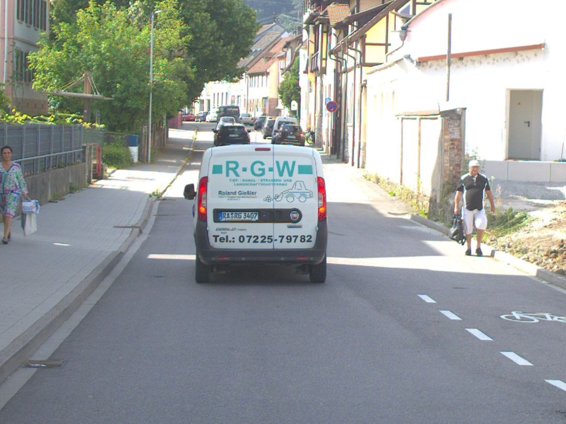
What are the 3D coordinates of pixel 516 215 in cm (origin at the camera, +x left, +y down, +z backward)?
(-479, 7, -3265)

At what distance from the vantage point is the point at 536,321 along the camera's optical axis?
17.5 m

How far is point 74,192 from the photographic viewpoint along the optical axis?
132ft

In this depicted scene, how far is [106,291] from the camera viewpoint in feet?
65.2

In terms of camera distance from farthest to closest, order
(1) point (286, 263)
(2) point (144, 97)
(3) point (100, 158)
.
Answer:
(2) point (144, 97) > (3) point (100, 158) > (1) point (286, 263)

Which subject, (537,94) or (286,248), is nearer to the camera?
(286,248)

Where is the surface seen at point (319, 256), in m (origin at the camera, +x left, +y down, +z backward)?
(-0.47, 0.56, -20.42)

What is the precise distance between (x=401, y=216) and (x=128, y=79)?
102 feet

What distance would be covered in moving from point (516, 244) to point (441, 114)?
431 inches

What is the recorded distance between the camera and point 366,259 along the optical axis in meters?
25.8

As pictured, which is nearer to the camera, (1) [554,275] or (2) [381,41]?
(1) [554,275]

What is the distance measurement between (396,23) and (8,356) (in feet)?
194

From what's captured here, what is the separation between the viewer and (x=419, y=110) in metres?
47.8

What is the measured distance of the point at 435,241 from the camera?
31.5 m

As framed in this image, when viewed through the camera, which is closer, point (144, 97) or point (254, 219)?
point (254, 219)

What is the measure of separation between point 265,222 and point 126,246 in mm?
7843

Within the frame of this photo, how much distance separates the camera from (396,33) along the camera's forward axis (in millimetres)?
70111

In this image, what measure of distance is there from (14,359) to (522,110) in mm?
35438

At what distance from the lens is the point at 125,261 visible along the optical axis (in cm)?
2383

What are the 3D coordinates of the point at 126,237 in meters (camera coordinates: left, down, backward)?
(2.90, 0.47, -29.84)

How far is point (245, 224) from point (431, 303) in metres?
2.78

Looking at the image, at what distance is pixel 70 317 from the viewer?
1566 centimetres

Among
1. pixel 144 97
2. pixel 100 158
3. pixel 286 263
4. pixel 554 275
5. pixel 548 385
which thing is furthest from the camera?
pixel 144 97
